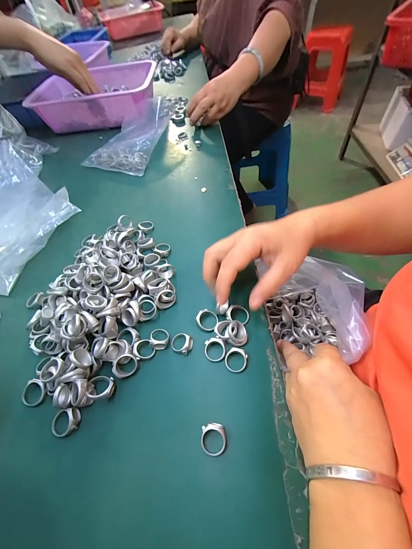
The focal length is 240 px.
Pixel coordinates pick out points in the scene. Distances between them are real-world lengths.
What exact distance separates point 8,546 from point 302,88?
1.24 metres

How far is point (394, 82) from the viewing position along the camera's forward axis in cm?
176.1

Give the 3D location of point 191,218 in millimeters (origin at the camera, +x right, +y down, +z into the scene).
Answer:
(-24, -91, 397)

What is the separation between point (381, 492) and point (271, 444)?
3.27 inches

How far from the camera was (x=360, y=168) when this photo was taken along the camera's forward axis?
1.31 metres

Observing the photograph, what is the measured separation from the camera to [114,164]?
1.666 feet

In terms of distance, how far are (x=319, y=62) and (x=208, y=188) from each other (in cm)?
228.3

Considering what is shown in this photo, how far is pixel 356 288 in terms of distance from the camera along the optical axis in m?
0.30

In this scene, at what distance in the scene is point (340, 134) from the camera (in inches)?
68.97

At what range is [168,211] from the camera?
408mm

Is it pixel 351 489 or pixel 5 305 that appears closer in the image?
pixel 351 489

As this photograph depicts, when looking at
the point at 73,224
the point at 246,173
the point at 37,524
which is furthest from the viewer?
the point at 246,173

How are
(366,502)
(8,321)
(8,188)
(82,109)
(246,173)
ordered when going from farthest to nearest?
1. (246,173)
2. (82,109)
3. (8,188)
4. (8,321)
5. (366,502)

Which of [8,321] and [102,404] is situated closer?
[102,404]

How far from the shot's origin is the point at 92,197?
1.515ft

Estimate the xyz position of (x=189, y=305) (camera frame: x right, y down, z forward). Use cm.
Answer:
(-2.0, 3.8, 30.4)

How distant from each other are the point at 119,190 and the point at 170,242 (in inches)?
7.49

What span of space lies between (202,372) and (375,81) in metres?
2.45

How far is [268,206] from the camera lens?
47.62 inches

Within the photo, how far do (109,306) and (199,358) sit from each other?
4.59 inches

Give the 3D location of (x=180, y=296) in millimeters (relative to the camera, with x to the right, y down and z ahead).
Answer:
(-33, 28, 312)

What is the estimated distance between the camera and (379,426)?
0.550ft

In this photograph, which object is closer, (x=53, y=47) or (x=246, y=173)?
(x=53, y=47)
